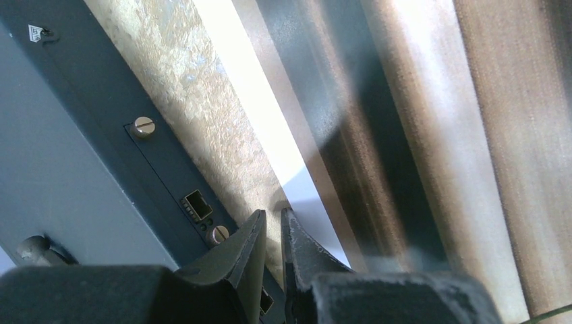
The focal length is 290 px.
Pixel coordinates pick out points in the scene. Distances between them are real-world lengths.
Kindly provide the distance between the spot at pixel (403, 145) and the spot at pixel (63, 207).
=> 20.1 centimetres
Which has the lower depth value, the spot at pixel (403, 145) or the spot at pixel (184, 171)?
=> The spot at pixel (403, 145)
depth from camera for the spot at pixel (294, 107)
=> 11.7 centimetres
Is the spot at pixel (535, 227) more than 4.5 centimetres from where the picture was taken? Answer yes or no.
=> Yes
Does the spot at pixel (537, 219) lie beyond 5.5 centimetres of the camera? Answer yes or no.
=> Yes
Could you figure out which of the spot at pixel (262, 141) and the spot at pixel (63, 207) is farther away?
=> The spot at pixel (63, 207)
